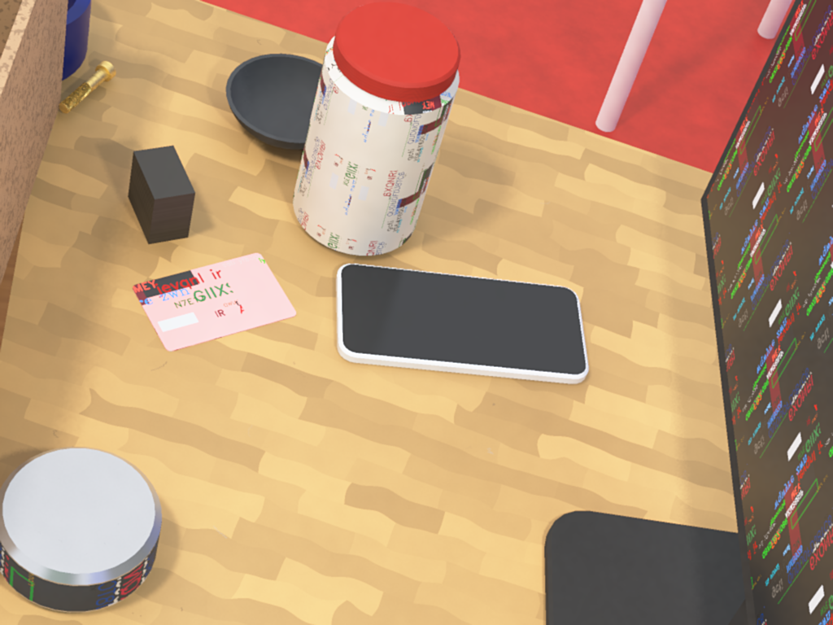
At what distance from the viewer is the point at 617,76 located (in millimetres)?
2325

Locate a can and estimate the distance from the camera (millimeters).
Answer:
(77, 529), 882 millimeters

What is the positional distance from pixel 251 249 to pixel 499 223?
0.169m

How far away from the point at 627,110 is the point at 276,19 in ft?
1.656

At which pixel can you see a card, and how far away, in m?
[213,301], 1.044 m

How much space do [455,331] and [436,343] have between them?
0.017 meters

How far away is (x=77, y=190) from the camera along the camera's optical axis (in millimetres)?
1081

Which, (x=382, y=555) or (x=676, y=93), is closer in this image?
(x=382, y=555)

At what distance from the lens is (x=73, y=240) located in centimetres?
105.4

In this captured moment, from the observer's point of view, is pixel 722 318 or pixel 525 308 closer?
pixel 722 318

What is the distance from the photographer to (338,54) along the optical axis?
3.274 ft

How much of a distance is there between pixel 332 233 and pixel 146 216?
4.51 inches

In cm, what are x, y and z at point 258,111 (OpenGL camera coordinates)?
(-10.5, 13.4, -115.6)

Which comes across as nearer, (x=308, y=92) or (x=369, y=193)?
(x=369, y=193)

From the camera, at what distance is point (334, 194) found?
3.458 ft

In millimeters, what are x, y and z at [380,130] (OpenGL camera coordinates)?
(-21, 106, -1007)

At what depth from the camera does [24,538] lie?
872mm

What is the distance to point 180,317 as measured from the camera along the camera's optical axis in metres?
1.031

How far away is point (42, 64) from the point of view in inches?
39.65
